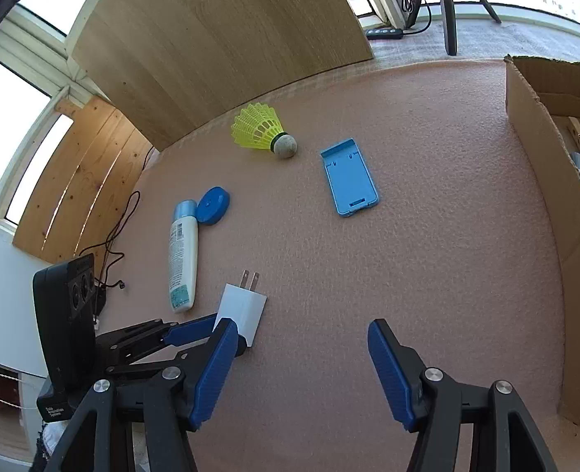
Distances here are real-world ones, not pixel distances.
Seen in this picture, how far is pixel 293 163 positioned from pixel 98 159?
1.898 ft

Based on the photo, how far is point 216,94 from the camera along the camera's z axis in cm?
41.3

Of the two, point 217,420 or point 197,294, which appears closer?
point 217,420

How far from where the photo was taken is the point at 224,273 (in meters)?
0.258

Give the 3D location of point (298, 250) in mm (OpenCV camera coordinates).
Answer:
(7, 12, 218)

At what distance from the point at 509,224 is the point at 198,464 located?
0.358 meters

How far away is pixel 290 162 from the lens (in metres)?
0.274

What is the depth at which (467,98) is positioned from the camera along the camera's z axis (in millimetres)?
183

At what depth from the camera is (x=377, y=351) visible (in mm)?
93

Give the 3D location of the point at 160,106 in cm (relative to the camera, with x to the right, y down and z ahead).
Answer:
(-28.4, -28.9, 45.5)

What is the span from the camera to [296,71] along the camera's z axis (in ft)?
1.126

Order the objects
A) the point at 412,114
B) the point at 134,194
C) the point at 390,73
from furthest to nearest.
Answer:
1. the point at 134,194
2. the point at 390,73
3. the point at 412,114

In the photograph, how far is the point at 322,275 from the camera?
0.195m

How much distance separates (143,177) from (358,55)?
574 mm

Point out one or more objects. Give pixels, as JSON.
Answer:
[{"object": "cardboard box", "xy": [548, 168]}]

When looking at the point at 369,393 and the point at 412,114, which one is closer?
the point at 369,393

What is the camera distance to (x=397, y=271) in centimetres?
16.5

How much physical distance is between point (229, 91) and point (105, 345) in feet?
1.416
